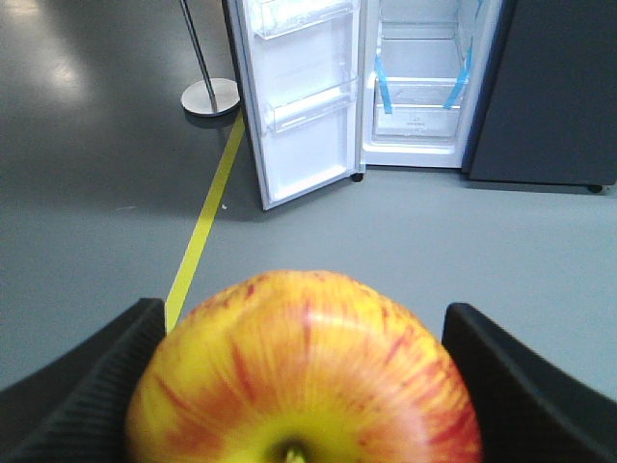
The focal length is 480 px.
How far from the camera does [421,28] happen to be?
1.76 m

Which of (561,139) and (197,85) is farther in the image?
(197,85)

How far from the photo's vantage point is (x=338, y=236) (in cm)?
155.1

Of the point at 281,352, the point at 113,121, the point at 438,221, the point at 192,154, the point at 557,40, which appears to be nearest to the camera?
the point at 281,352

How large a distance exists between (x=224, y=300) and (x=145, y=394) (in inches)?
0.87

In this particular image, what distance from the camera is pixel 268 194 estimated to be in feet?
5.01

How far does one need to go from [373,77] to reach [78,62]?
5.696ft

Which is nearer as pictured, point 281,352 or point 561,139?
point 281,352

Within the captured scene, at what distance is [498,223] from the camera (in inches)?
60.81

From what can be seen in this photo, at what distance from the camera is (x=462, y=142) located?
161.9 cm

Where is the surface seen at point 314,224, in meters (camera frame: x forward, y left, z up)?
(1.594, -0.025, -0.027)

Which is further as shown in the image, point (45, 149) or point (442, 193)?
point (45, 149)

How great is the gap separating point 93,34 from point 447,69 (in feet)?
6.57

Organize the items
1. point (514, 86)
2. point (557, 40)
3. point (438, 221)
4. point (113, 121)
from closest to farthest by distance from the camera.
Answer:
point (557, 40) → point (514, 86) → point (438, 221) → point (113, 121)

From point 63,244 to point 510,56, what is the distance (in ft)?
4.93

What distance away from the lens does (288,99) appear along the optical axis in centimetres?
131.9

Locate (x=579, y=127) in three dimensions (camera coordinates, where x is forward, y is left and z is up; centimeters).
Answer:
(143.4, -81.5, 26.5)

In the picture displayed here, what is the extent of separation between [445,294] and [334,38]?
78.1 cm

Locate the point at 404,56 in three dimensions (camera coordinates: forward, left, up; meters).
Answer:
(1.790, -0.364, 0.600)

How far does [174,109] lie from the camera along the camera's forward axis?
2120 mm

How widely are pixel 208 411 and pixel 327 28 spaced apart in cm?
126.2

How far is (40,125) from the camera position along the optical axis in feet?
6.91

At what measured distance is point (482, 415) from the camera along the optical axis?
95mm
